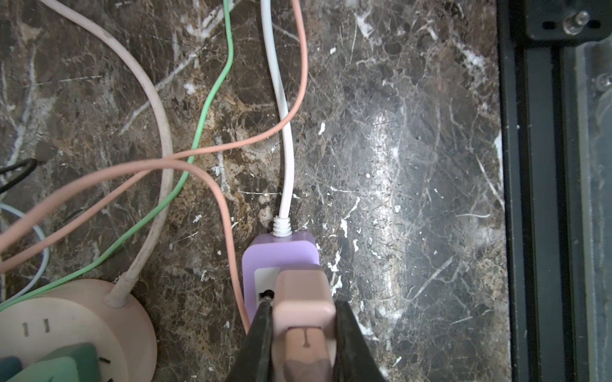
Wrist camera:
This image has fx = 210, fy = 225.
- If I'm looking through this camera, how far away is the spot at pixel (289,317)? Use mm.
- 79 millimeters
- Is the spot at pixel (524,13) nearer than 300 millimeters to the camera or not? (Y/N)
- Y
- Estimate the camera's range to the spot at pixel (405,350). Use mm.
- 167 millimeters
